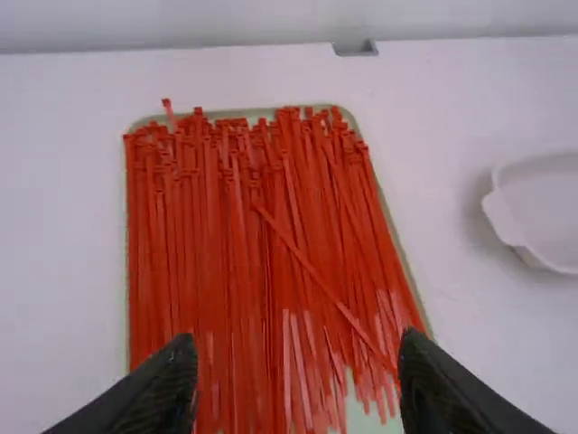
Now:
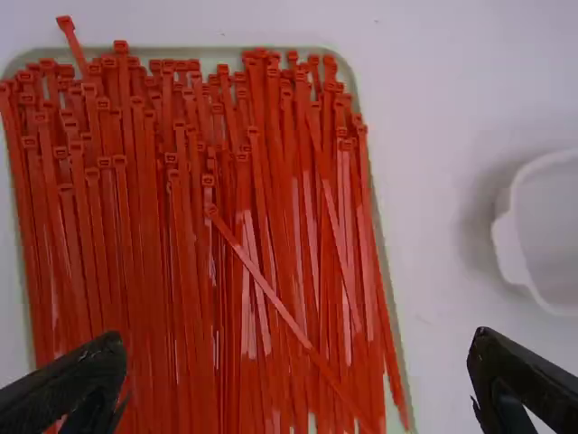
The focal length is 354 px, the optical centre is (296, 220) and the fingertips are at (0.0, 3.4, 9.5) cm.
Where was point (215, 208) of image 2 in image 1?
[259, 199]
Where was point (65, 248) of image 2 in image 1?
[157, 225]
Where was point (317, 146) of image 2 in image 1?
[331, 161]
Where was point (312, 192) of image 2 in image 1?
[331, 190]
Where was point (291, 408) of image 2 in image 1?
[329, 359]
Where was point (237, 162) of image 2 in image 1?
[273, 172]
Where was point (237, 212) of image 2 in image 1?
[276, 203]
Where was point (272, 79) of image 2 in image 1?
[295, 121]
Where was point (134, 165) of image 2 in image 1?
[203, 175]
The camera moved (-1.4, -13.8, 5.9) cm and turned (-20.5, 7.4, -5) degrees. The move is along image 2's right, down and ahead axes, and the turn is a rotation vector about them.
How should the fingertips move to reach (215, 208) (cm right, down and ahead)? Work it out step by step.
Same point in image 1: (259, 199)
Lens distortion: small
Without the rotation = (259, 199) rotated by (20.5, -7.4, 5) degrees = (214, 55)
Shift in y = 55 - 208 = -153 px
Pixels from centre = 55 - 220 = -165 px
Depth = (focal length * move down - pixels from centre * move ahead) / shift = (354 * (-13.8) - (-165) * 5.9) / (-153) = (-4885.2 - (-973.5)) / (-153) = -3911.7 / (-153) = 25.6 cm
Right of the camera = (x - centre x) * depth / focal length = (215 - 296) * 25.6 / 354 = -5.9 cm
Down from the camera = (y - centre y) * depth / focal length = (208 - 220) * 25.6 / 354 = -0.9 cm
From the fingertips = (right, down, depth) - fingertips = (-5.9, -0.9, 25.6) - (0.0, 3.4, 9.5) = (-5.9, -4.3, 16.1) cm
Would closing now pinch that exact spot? no
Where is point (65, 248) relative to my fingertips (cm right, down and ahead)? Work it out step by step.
Same point in image 1: (157, 225)
Lens distortion: small
Without the rotation = (157, 225) rotated by (20.5, -7.4, 5) degrees = (94, 73)
Shift in y = 73 - 248 = -175 px
Pixels from centre = 73 - 220 = -147 px
Depth = (focal length * move down - pixels from centre * move ahead) / shift = (354 * (-13.8) - (-147) * 5.9) / (-175) = (-4885.2 - (-867.3)) / (-175) = -4017.9 / (-175) = 23.0 cm
Right of the camera: about -15.2 cm
Down from the camera: about 1.8 cm
From the fingertips = (right, down, depth) - fingertips = (-15.2, 1.8, 23.0) - (0.0, 3.4, 9.5) = (-15.2, -1.6, 13.5) cm
Would closing now pinch that exact spot? no
